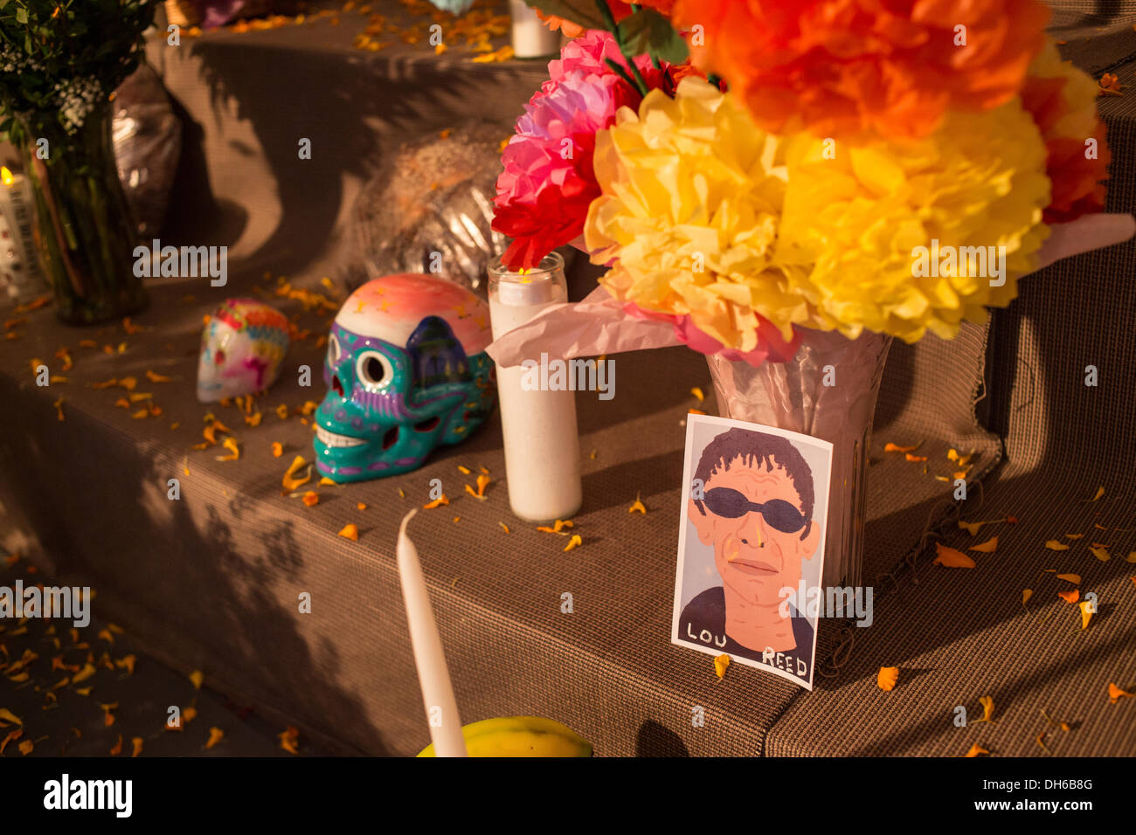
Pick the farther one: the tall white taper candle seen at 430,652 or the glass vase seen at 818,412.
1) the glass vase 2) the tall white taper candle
1

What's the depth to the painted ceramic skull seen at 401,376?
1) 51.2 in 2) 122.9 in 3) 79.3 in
1

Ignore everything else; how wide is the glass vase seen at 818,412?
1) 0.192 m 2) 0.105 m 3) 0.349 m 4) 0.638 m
2

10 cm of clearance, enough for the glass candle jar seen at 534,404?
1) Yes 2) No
1

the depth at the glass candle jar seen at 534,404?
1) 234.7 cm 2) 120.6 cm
2

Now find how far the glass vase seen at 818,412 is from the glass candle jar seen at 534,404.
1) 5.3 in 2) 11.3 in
2

